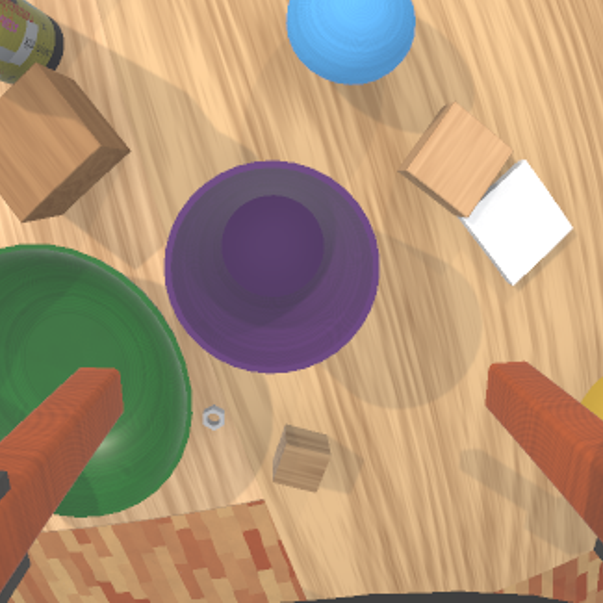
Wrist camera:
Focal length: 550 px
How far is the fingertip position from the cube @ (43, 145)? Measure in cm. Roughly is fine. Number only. 19
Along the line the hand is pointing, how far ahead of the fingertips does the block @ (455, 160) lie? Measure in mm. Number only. 156
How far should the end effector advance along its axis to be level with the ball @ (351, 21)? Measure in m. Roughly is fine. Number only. 0.11
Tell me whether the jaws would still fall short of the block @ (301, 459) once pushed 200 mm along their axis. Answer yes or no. No
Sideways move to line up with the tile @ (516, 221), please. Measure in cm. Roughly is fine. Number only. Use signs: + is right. 13
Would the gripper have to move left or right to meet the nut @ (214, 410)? left
